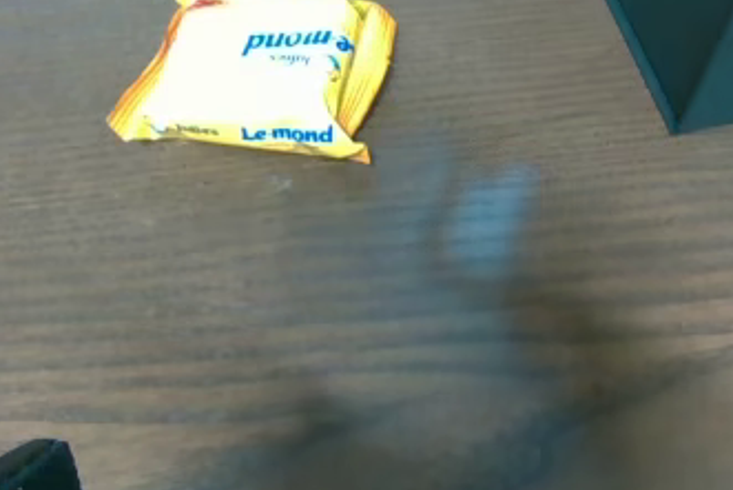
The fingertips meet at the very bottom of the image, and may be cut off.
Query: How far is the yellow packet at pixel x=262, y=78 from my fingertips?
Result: 5.9 in.
